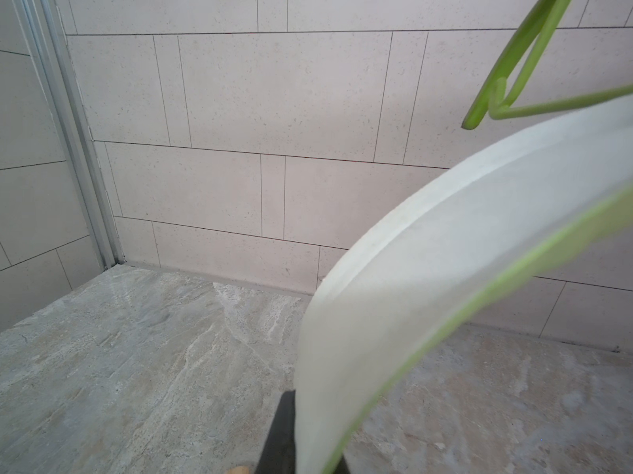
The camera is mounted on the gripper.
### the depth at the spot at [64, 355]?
0.282m from the camera.

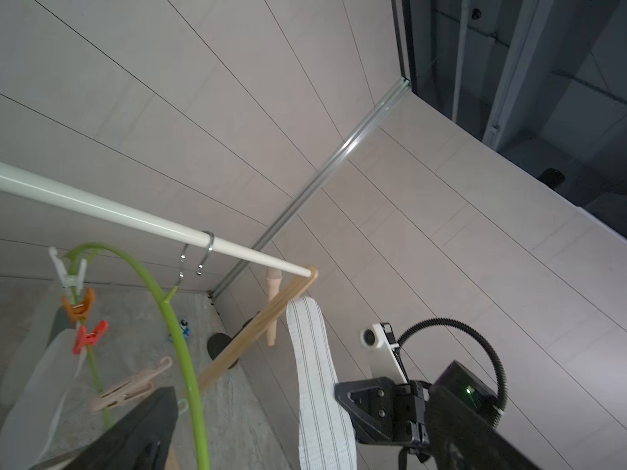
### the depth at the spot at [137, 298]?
0.675m from the camera.

